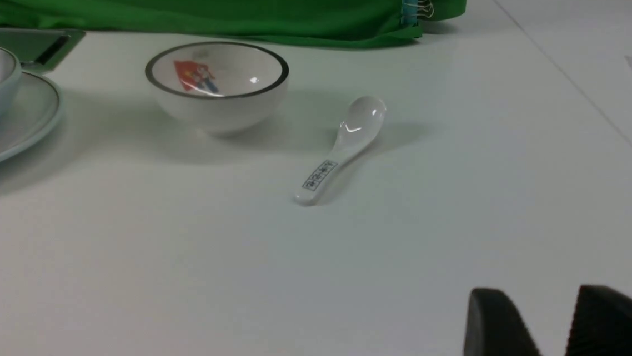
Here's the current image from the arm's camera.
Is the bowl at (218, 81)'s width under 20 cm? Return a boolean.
true
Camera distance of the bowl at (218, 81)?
around 45.1 cm
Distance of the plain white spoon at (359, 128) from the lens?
around 43.4 cm
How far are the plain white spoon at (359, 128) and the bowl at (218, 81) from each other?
around 13.4 cm
